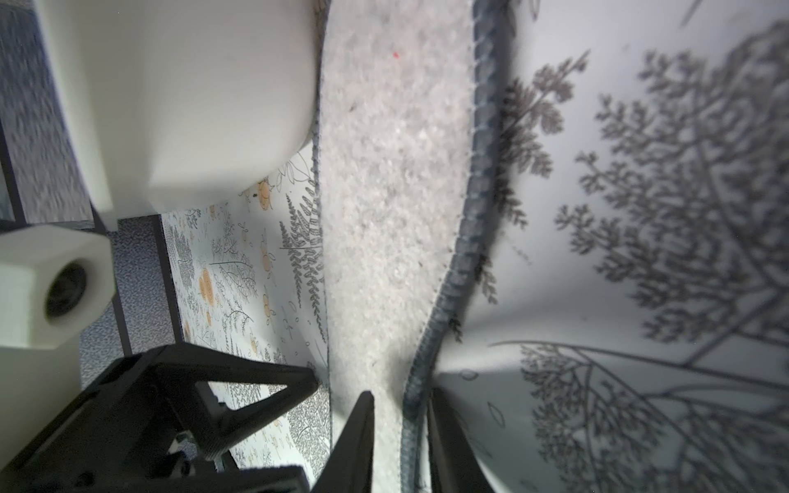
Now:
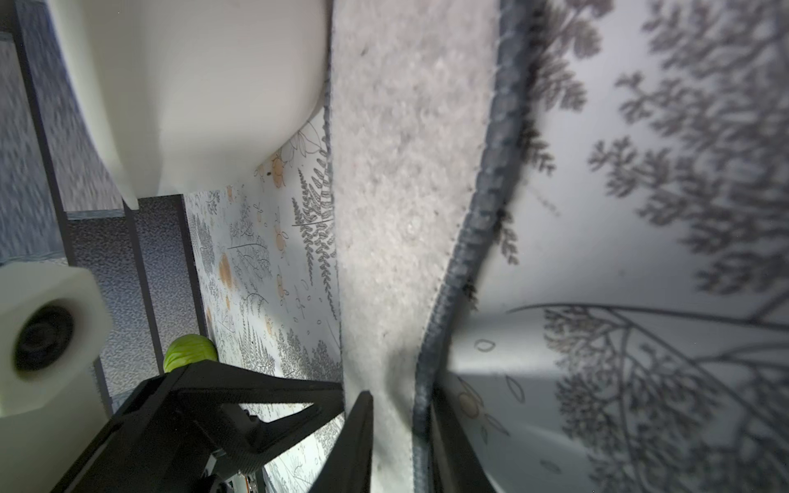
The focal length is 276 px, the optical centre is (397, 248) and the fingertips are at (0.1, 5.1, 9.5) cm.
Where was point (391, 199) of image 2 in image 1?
[378, 245]
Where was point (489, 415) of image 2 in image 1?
[473, 438]
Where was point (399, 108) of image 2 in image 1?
[385, 165]
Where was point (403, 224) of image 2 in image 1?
[390, 269]
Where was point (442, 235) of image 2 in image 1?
[426, 285]
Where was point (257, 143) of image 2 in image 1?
[247, 175]
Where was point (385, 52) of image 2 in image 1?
[372, 113]
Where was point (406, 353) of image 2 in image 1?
[394, 382]
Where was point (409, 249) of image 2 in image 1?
[396, 291]
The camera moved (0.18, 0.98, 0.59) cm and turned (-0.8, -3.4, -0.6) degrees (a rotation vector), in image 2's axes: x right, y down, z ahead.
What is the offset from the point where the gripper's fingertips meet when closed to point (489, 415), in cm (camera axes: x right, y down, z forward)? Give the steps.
In image 1: (473, 438)
Lens distortion: small, but non-square pixels can throw off triangulation
Depth by eye ≈ 8.0 cm
Right of the camera ≈ 2.7 cm
Down from the camera ≈ 4.5 cm
Offset = (right, down, depth) - fingertips = (2.7, 4.5, 8.0) - (0.1, 5.1, 9.5) = (2.6, -0.6, -1.5) cm
If I closed now, would that point be between the fingertips? maybe
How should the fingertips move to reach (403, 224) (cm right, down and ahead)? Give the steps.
In image 1: (390, 269)
Lens distortion: small, but non-square pixels can throw off triangulation
Depth by eye ≈ 8.4 cm
Right of the camera = (x - centre x) × depth / focal length = (403 - 397) × 8.4 / 276 = 0.2 cm
Down from the camera = (y - centre y) × depth / focal length = (224 - 248) × 8.4 / 276 = -0.7 cm
Offset = (right, down, depth) - fingertips = (0.2, -0.7, 8.4) - (0.1, 5.1, 9.5) = (0.1, -5.8, -1.1) cm
If I closed now, would that point be between the fingertips? no
